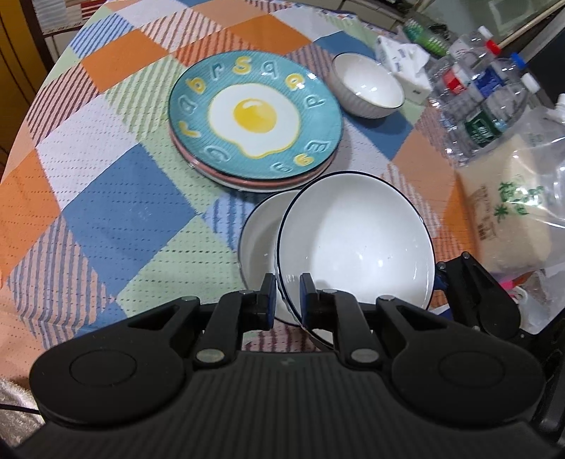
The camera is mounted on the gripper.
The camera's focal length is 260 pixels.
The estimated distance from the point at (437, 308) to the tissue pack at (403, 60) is 0.425 metres.
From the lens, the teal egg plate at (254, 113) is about 0.291 metres away.
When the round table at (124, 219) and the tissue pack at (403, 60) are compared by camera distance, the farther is the tissue pack.
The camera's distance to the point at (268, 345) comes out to 0.231 metres.
